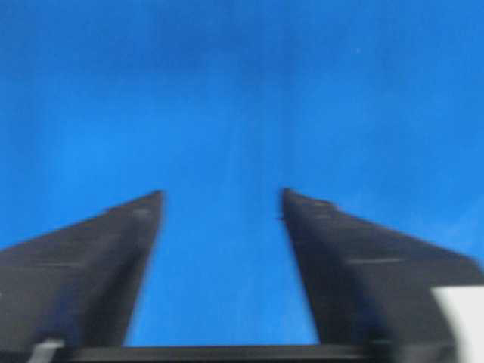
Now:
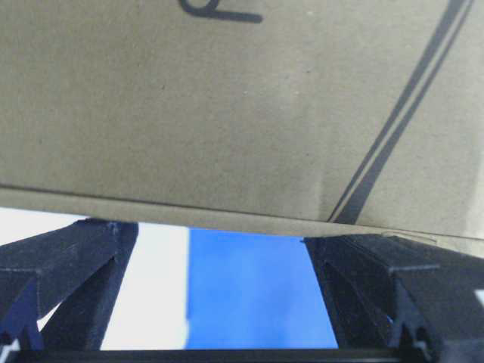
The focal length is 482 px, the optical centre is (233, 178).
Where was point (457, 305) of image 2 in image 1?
on the gripper
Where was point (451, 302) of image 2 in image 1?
on the gripper
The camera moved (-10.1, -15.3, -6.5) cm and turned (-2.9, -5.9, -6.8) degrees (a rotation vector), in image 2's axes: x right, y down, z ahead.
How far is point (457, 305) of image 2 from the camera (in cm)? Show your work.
In image 1: it moves with the camera, so can't triangulate
Depth ≈ 7.9 cm
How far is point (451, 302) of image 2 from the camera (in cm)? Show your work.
In image 1: it moves with the camera, so can't triangulate
Depth ≈ 8.0 cm
